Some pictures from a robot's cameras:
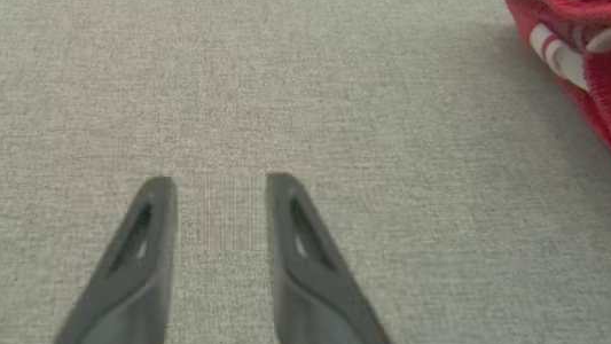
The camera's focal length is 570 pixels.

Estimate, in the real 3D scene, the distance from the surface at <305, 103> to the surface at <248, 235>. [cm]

About 7.0 centimeters.

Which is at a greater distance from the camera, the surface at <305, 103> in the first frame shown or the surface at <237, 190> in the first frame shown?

The surface at <305, 103> in the first frame shown.

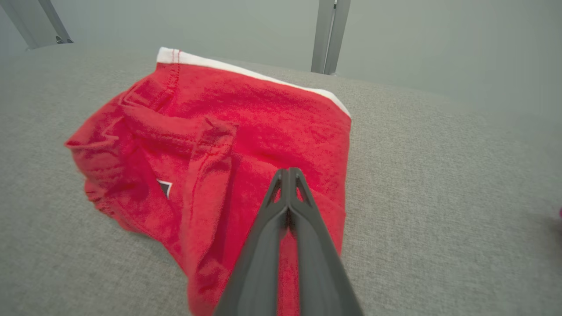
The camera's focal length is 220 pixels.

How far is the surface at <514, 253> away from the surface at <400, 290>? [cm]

About 9.7 centimeters.

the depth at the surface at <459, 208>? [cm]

About 16.4 centimeters.

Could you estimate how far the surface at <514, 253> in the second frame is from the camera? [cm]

About 14.2 centimeters.

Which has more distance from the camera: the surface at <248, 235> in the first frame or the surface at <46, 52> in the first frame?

The surface at <46, 52> in the first frame.

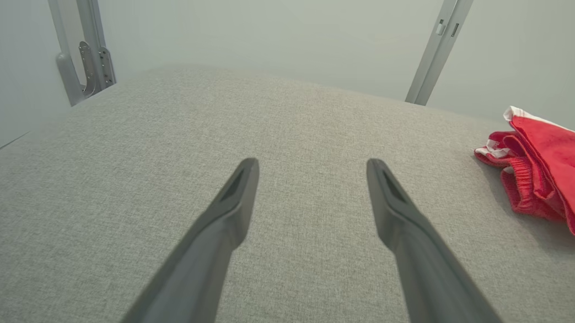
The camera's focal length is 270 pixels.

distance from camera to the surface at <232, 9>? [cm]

About 67.8 centimeters.

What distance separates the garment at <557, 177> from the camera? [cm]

About 23.4 centimeters.

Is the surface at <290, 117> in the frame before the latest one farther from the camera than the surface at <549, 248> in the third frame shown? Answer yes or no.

No.

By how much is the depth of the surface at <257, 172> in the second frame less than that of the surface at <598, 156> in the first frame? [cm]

11.7 centimeters.

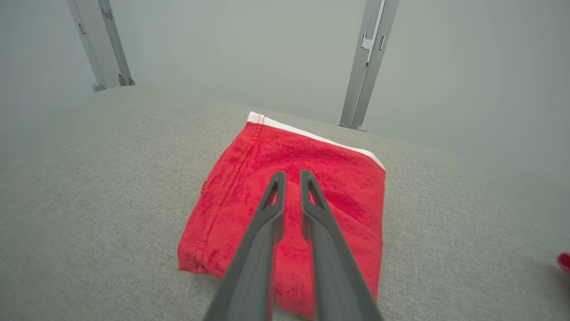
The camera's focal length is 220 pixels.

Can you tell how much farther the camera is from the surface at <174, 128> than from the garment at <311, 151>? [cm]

About 14.2 centimeters.

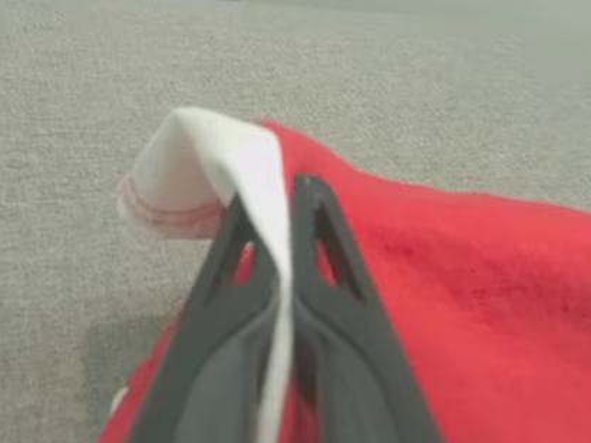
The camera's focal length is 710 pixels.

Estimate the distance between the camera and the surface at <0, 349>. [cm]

About 18.0 centimeters.

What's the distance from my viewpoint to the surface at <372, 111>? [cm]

About 31.0 centimeters.

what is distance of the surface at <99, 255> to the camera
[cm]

About 20.9 centimeters.

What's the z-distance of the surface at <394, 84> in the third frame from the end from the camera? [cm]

About 76.6 centimeters.

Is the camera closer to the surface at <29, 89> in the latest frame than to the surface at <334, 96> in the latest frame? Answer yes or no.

Yes.

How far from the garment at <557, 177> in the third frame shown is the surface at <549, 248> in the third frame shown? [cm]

About 6.9 centimeters.

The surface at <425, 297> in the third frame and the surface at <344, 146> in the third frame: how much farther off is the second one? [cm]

About 25.2 centimeters.

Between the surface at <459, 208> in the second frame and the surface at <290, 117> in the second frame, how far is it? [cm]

About 15.2 centimeters.

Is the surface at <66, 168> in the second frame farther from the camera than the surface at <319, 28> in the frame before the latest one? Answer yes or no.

No.

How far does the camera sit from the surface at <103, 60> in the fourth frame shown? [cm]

About 77.0 centimeters.

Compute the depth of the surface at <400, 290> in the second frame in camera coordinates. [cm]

About 12.6 centimeters.

